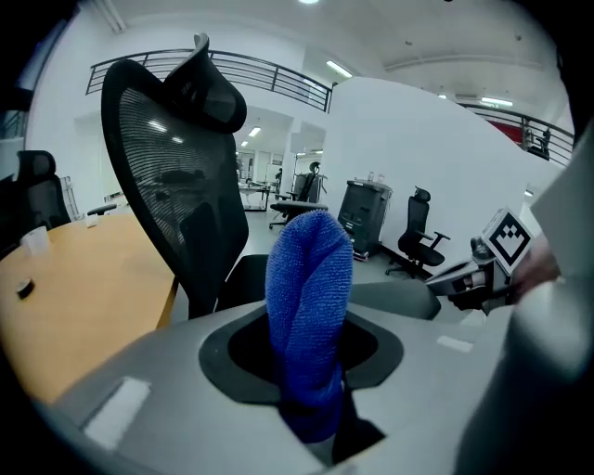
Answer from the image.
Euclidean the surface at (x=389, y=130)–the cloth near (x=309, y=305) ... 2.96 metres
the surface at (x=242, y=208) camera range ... 0.56 metres
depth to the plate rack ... no plate rack in this image
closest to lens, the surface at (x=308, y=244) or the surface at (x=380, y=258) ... the surface at (x=308, y=244)
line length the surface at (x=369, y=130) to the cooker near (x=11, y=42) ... not in view
